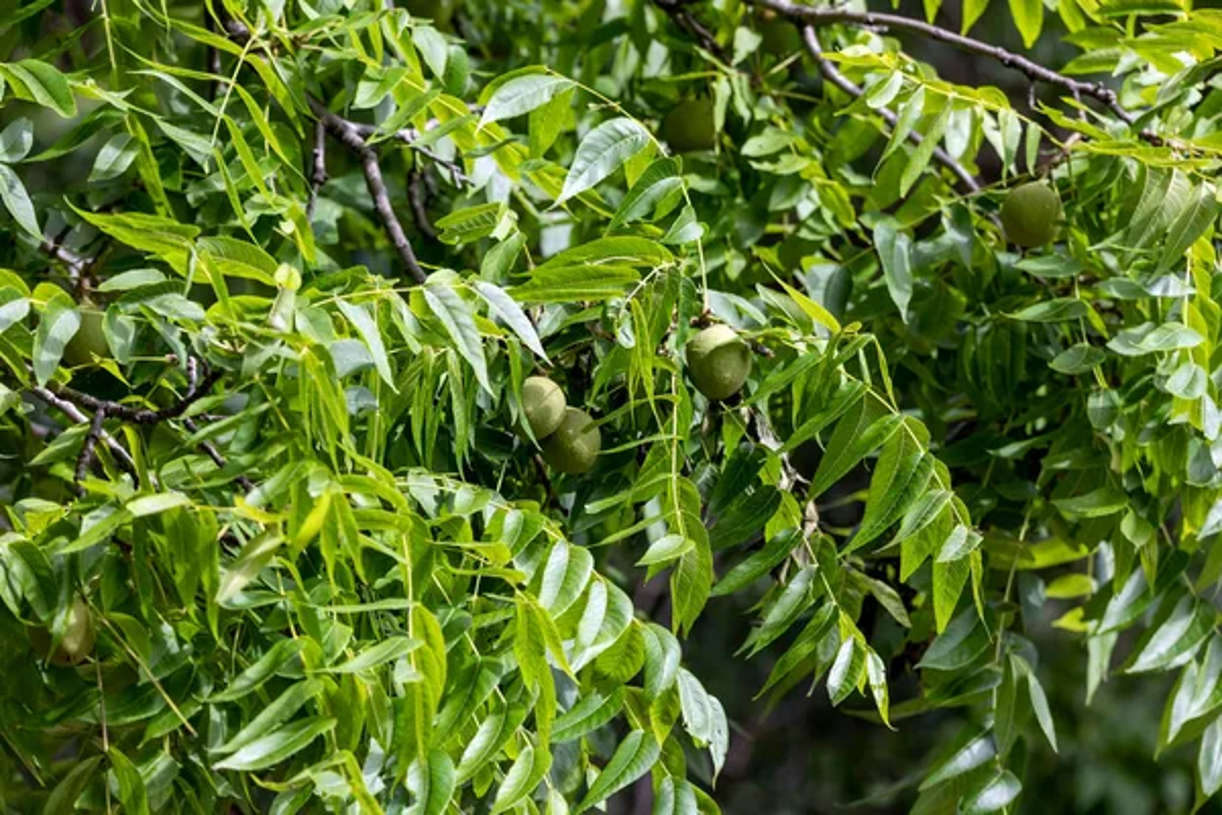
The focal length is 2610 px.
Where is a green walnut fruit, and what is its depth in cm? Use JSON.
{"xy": [719, 361], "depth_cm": 163.8}
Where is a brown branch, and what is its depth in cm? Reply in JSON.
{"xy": [371, 184], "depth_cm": 194.2}
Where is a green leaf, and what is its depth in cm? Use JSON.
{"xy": [575, 284], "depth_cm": 158.4}
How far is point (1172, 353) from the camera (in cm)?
176.3
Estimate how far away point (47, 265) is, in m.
1.940
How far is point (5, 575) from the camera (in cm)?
144.7
